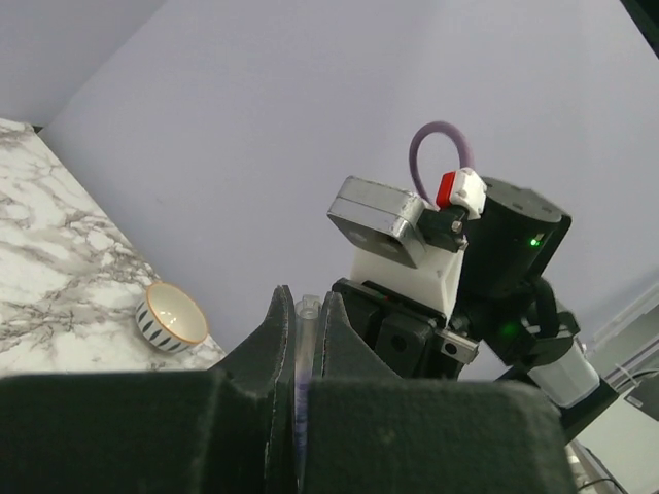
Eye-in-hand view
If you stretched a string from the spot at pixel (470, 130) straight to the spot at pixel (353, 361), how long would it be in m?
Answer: 0.727 m.
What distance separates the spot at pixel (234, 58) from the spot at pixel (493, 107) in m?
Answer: 0.480 m.
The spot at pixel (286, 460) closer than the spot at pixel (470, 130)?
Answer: Yes.
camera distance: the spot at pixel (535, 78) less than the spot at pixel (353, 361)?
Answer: No.
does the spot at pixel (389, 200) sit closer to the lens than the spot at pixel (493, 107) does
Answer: Yes.
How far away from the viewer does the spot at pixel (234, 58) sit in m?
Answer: 0.738 m.
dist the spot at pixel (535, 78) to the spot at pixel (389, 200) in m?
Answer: 0.687 m.
